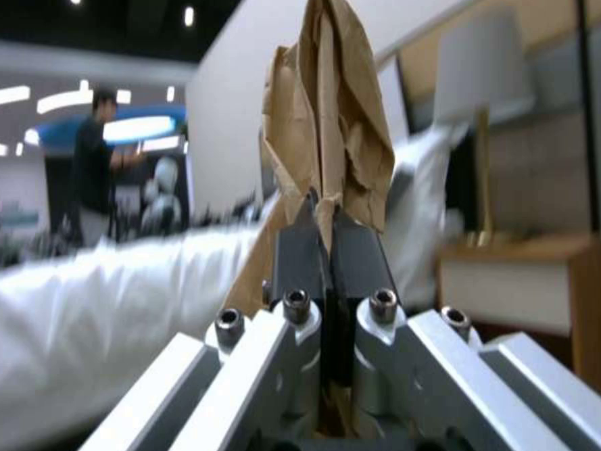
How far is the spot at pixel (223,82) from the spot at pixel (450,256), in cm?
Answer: approx. 282.4 centimeters
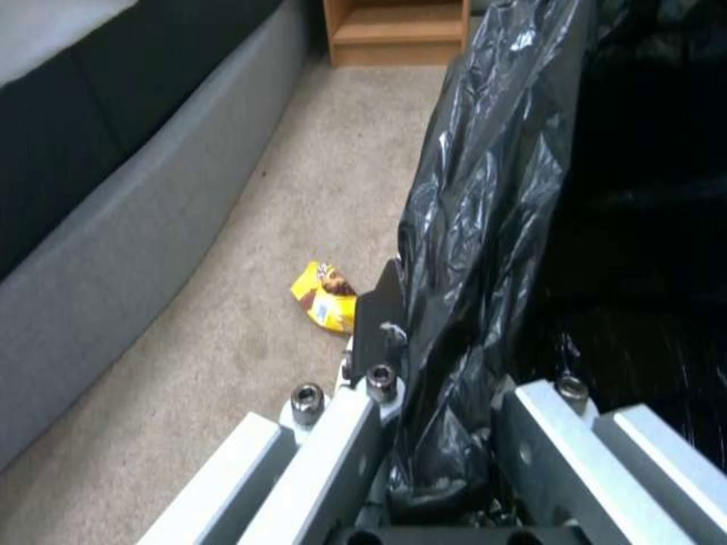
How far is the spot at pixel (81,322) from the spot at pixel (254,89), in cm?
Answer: approx. 48.5 centimeters
